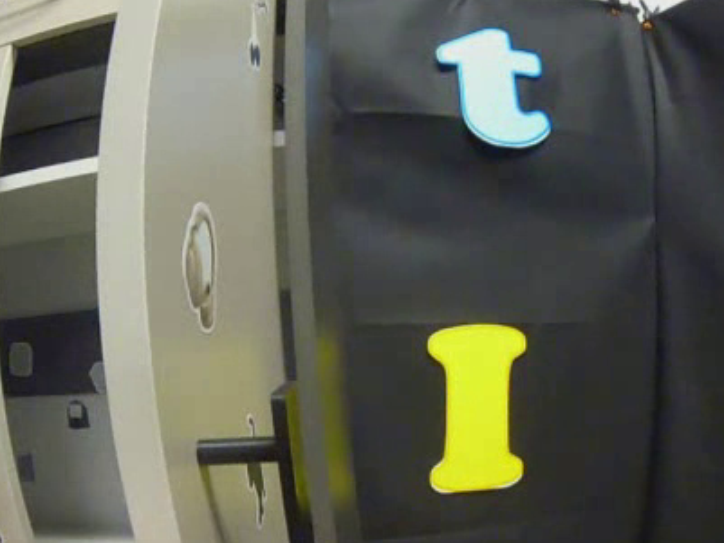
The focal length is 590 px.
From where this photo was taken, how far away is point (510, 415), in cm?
82.6 cm

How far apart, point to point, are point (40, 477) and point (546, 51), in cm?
109.4 cm

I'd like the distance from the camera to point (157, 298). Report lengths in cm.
16.2 cm

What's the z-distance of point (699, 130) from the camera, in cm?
81.1 cm

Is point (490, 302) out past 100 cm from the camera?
No

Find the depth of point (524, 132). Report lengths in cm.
88.1 cm

